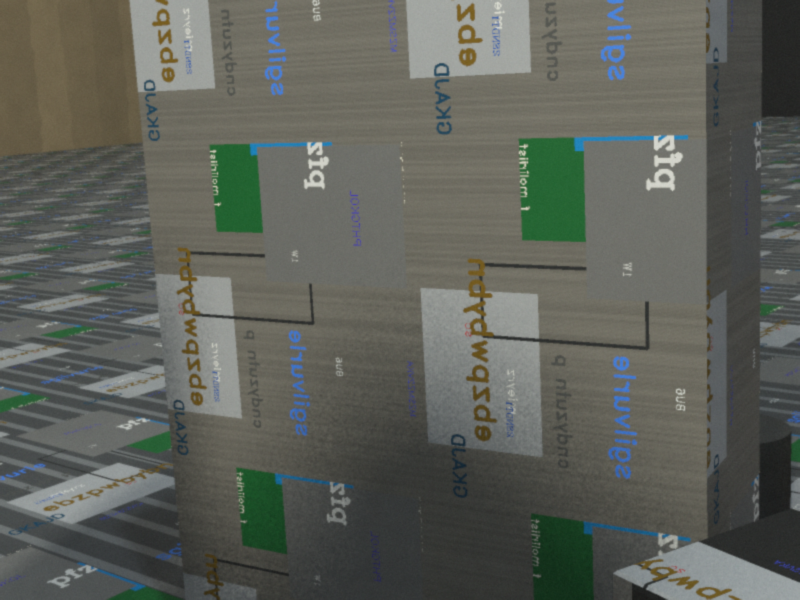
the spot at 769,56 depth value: 370.1 centimetres
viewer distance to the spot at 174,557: 50.6 centimetres
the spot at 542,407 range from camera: 33.6 centimetres
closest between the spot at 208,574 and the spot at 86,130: the spot at 208,574
